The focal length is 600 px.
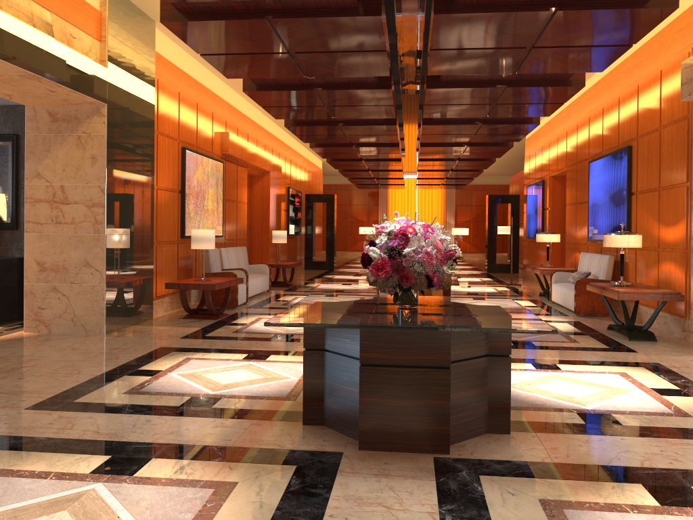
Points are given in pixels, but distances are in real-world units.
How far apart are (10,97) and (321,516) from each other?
20.4 ft

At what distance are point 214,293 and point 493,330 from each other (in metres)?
6.96

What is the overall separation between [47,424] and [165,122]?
591 centimetres

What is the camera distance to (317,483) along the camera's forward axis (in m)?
2.99

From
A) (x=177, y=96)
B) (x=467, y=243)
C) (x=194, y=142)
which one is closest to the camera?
(x=177, y=96)

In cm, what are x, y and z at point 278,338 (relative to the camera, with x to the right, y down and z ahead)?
(-80, 120, 704)

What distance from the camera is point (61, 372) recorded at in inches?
207

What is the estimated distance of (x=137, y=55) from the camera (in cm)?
786

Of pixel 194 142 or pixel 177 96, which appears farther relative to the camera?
pixel 194 142

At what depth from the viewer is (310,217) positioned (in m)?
19.8

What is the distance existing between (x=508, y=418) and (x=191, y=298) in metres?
7.40

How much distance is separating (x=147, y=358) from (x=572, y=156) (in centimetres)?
953

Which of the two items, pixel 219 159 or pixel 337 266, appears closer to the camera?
pixel 219 159

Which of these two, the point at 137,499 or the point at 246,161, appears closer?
the point at 137,499

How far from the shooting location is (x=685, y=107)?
7195 millimetres

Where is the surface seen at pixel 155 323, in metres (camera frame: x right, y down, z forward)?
(-2.57, 1.17, 8.07)

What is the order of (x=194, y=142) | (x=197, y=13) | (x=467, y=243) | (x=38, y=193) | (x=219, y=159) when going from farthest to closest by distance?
(x=467, y=243), (x=219, y=159), (x=194, y=142), (x=38, y=193), (x=197, y=13)

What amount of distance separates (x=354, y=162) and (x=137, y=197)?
10223 mm

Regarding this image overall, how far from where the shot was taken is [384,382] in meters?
3.43

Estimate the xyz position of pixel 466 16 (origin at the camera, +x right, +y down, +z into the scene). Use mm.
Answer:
(1124, -2052, 5610)

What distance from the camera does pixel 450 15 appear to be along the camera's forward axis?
5.60 metres

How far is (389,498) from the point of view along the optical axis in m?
2.83

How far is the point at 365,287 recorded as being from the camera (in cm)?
1364
